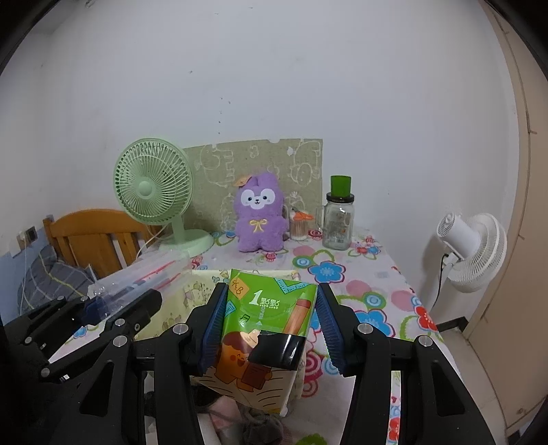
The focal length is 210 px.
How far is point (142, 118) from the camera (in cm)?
53.4
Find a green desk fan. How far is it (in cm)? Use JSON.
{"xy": [153, 173], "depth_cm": 39.7}
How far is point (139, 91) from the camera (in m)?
0.49
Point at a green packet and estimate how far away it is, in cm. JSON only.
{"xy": [269, 313], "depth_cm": 10.0}
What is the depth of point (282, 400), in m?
0.08
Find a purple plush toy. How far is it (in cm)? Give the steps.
Pixel: (261, 226)
Edge pixels: (236, 213), (281, 211)
Span in the image = √((281 − 236)² + (213 − 211)²) = 45 px
Actual span ≈ 12.1 cm
Distance from the camera = focal length × actual span / span in the image = 210 × 12.1 / 45 = 56.5 cm
